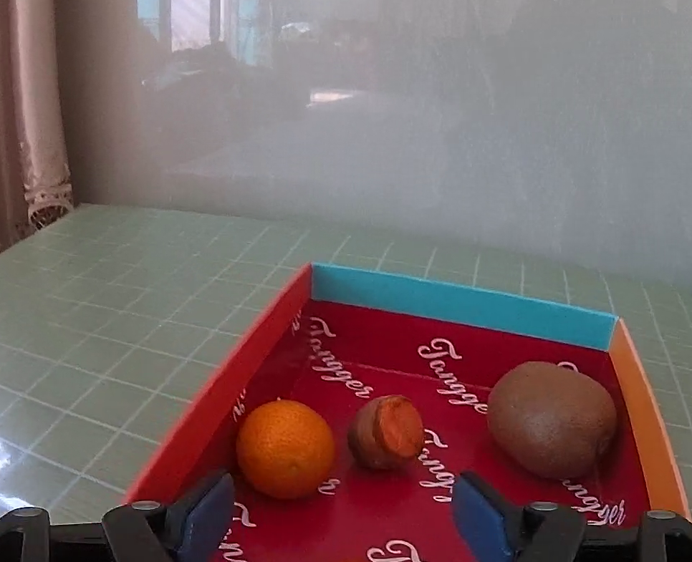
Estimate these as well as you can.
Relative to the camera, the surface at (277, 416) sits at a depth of nineteen centimetres.
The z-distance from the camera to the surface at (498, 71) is forty-three centimetres.
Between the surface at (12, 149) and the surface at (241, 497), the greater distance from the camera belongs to the surface at (12, 149).
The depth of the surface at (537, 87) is forty-two centimetres.
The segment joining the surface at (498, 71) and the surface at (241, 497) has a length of thirty-nine centimetres.
